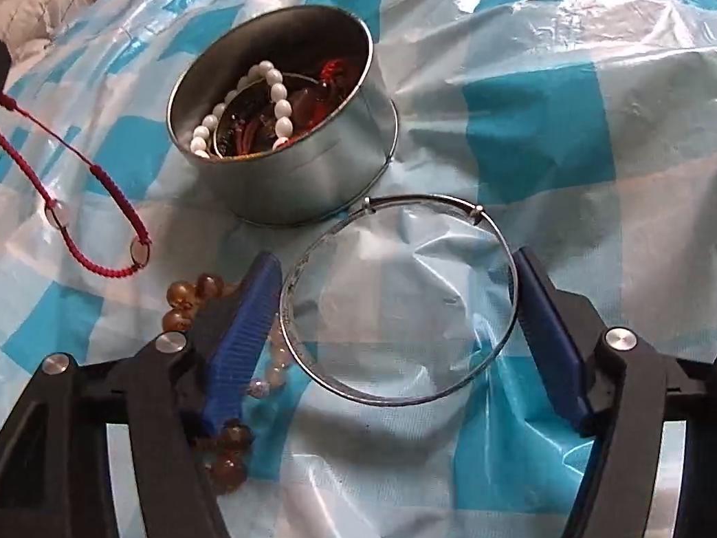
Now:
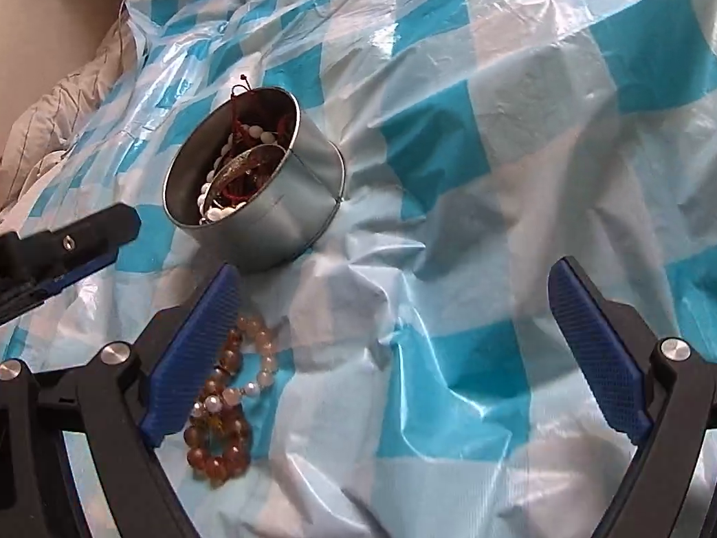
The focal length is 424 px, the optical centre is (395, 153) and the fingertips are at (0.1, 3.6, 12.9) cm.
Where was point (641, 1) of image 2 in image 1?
out of view
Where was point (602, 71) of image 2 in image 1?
out of view
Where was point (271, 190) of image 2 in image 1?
[321, 136]
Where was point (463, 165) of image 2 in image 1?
[582, 162]
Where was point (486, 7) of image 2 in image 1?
out of view
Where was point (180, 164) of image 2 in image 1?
[194, 78]
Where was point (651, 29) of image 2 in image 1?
out of view
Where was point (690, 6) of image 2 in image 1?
out of view
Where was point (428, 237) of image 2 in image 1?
[512, 234]
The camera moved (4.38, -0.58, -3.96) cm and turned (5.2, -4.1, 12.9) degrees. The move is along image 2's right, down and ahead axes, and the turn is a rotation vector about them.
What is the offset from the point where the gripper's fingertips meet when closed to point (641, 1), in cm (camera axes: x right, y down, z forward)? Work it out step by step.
In image 1: out of view, so can't triangulate
Depth ≈ 14.6 cm
Right of the camera ≈ 10.2 cm
Down from the camera ≈ -6.3 cm
Offset = (right, down, depth) - fingertips = (10.2, -6.3, 14.6) - (0.1, 3.6, 12.9) = (10.1, -9.9, 1.7) cm
Between the fingers? no
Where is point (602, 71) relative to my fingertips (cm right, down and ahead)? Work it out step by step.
In image 1: out of view, so can't triangulate
Depth ≈ 13.9 cm
Right of the camera ≈ 7.5 cm
Down from the camera ≈ -3.0 cm
Offset = (right, down, depth) - fingertips = (7.5, -3.0, 13.9) - (0.1, 3.6, 12.9) = (7.4, -6.6, 1.0) cm
Between the fingers? no
